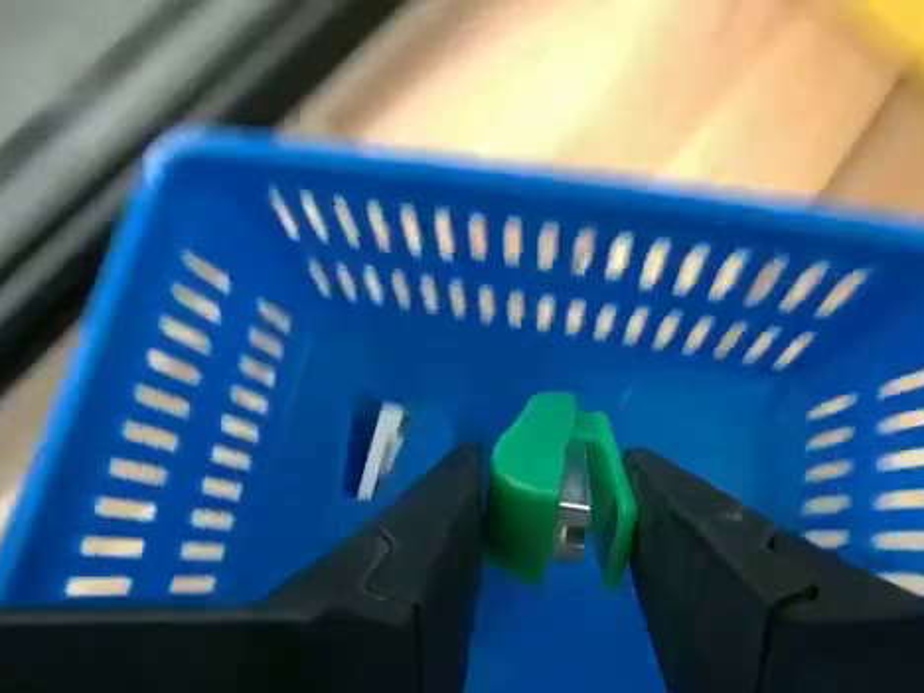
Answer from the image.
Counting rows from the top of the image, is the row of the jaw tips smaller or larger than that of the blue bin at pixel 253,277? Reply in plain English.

The row number is larger for the jaw tips.

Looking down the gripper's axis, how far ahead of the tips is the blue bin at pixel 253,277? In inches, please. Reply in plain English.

2.3 inches more.

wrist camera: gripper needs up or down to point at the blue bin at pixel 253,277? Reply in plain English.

Go up.

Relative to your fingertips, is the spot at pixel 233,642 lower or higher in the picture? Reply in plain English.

In the picture, the spot at pixel 233,642 appears lower than the fingertips.

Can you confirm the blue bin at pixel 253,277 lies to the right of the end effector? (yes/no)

no

